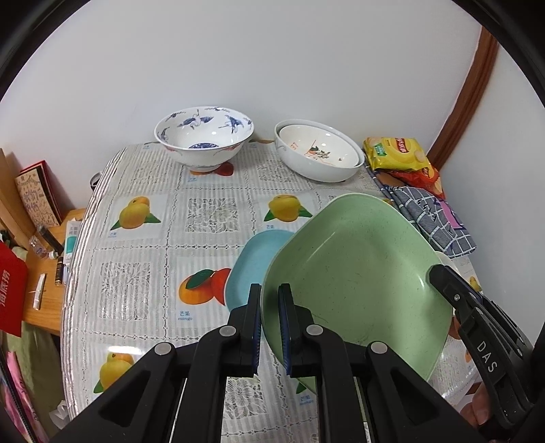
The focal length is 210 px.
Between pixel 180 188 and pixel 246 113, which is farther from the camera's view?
pixel 246 113

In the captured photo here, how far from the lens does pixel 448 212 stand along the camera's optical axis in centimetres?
41.1

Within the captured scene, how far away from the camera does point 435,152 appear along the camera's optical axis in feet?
1.767

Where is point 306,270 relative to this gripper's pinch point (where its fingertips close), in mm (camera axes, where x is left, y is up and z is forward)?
(-26, 12, 9)

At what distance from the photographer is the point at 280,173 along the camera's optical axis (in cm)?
39.9

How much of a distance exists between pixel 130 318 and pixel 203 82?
1.435ft

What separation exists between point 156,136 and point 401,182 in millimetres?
588

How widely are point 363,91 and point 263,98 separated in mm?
255

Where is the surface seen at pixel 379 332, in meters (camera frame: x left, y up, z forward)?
(-0.085, -0.073, 0.133)

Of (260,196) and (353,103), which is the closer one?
(260,196)

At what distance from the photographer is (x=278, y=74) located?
1.136 feet

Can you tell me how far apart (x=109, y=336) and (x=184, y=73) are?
1.533 feet

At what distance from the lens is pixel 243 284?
0.246 meters

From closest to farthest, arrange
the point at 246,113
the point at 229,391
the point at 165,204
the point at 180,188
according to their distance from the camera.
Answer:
the point at 229,391
the point at 165,204
the point at 180,188
the point at 246,113

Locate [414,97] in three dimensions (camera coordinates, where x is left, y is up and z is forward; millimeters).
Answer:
(-420, 405, 395)

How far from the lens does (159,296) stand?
0.225m

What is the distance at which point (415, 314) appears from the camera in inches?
5.38

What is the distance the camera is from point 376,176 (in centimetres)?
46.6

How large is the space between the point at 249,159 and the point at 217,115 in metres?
0.120

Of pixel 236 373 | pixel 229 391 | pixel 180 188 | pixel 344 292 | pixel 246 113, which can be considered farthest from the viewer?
pixel 246 113

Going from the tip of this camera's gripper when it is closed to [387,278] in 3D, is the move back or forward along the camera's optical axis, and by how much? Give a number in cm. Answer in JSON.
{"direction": "forward", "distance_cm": 1.9}

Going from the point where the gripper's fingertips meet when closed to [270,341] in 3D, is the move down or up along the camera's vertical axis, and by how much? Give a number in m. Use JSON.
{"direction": "down", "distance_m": 0.023}

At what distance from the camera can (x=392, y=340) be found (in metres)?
0.130

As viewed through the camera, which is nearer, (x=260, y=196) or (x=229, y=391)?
(x=229, y=391)

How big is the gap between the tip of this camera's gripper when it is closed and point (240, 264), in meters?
0.123

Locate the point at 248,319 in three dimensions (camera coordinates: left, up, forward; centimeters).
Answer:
(0.9, -3.6, 8.6)

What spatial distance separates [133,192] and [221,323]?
0.878 feet
